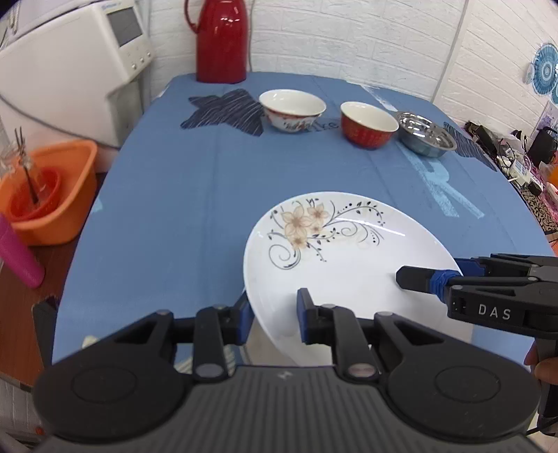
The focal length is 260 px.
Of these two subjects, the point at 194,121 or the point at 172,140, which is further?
the point at 194,121

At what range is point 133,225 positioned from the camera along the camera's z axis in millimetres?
267

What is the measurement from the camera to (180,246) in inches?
10.31

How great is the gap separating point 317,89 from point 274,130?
0.914 ft

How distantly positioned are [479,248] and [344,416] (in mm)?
398

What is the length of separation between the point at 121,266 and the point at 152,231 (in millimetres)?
55

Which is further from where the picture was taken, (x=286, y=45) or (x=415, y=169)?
(x=286, y=45)

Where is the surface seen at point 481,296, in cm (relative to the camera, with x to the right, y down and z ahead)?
(10.7, 3.6, 11.1)

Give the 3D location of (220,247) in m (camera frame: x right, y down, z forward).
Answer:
(-0.071, 0.017, 0.268)

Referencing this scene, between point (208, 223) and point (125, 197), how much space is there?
128 mm

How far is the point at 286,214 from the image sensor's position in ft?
0.658

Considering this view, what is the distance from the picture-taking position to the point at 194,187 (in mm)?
319

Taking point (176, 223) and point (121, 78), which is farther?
point (121, 78)

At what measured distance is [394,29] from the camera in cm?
57.4

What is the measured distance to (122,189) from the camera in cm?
30.1

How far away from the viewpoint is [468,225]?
35.1cm

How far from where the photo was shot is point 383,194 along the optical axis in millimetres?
359

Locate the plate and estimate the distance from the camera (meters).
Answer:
(342,251), 0.209 meters
